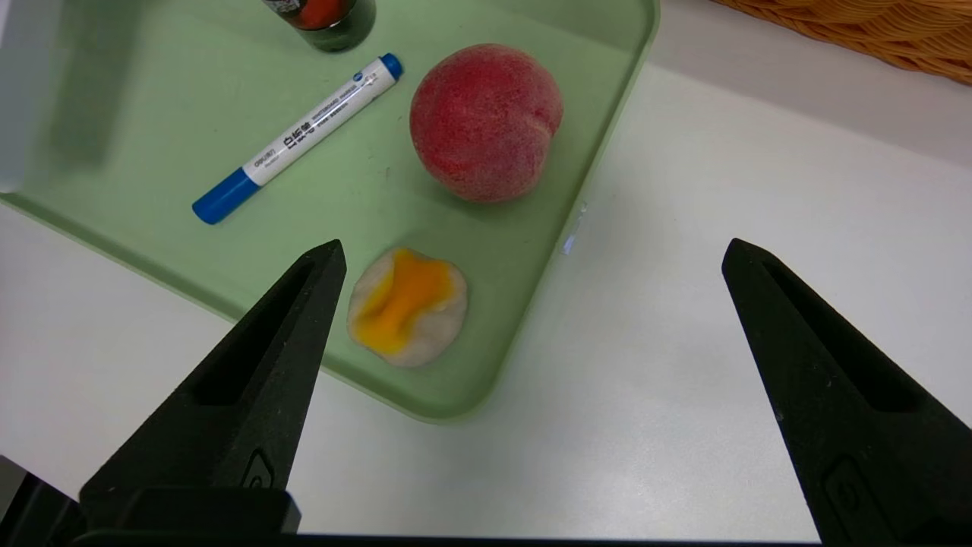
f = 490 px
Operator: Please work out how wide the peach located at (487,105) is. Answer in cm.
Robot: About 6.5 centimetres.
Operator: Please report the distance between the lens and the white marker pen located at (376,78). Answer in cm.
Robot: About 27.5 centimetres.
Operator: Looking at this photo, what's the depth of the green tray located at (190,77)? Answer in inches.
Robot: About 12.1 inches.
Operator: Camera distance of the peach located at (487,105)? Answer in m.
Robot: About 0.202 metres.
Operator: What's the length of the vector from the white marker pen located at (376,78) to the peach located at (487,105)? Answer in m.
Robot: About 0.104 metres.
